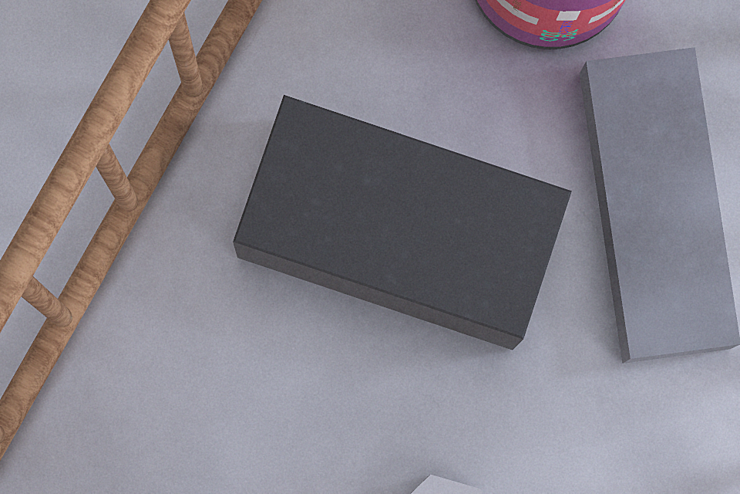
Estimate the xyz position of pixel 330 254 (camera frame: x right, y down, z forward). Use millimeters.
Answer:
(-14, 3, 779)

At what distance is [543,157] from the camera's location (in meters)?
0.833

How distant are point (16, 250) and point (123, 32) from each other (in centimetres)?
18.1

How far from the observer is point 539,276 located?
78.0cm

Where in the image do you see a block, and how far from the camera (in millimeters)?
[659, 205], 809 millimeters

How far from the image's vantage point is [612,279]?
32.33 inches

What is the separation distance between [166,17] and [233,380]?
180mm

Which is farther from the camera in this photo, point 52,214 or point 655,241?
point 655,241

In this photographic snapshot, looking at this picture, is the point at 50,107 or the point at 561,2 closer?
the point at 561,2

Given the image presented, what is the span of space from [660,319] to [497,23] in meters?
0.124

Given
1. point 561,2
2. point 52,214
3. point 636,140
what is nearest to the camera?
point 52,214

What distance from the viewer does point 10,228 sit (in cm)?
82.5

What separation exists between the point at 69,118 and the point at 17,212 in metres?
0.040

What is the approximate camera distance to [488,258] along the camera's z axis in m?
0.780

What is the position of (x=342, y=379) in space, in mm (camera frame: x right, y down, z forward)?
(-10, 48, 820)

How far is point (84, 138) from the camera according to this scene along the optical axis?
2.225 feet

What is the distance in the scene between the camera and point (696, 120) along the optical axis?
32.04 inches

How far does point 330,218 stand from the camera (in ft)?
2.562
